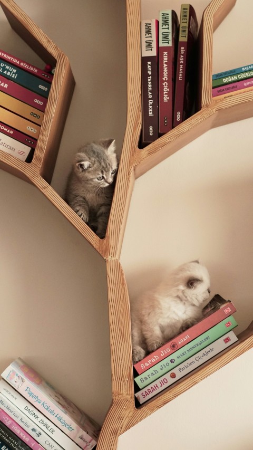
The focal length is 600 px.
distance camera the white kitten near [168, 308]
(in metres) No need to be exact. Digits only.
1.06

Please estimate how far the red book near [149, 80] lies from the green book near [186, 352]. (in metres) No need to be exact. Digits only.
0.49

Where along the depth axis is the white book near [185, 367], counting from the camera, in metres? No need to be exact. Digits only.
1.02

depth of the green book near [186, 352]
(in metres) No need to be exact. Digits only.
1.02

